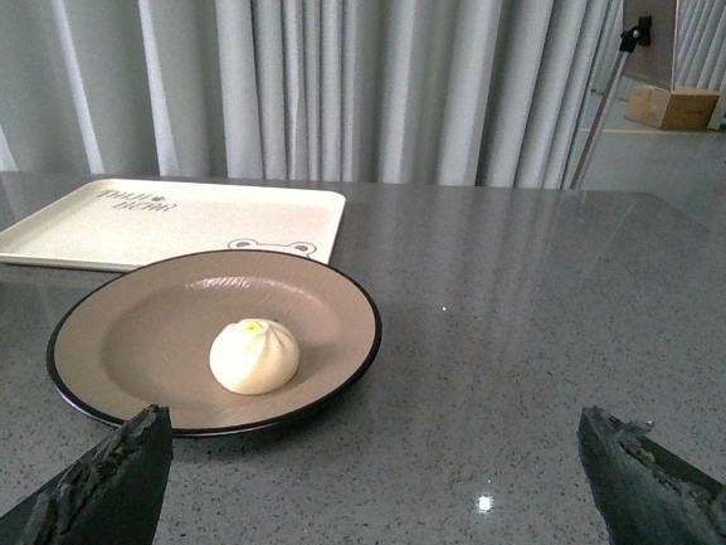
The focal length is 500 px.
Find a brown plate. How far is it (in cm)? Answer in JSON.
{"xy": [128, 351], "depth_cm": 35.8}
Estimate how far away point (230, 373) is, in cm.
31.3
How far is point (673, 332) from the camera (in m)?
0.433
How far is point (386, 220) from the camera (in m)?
0.660
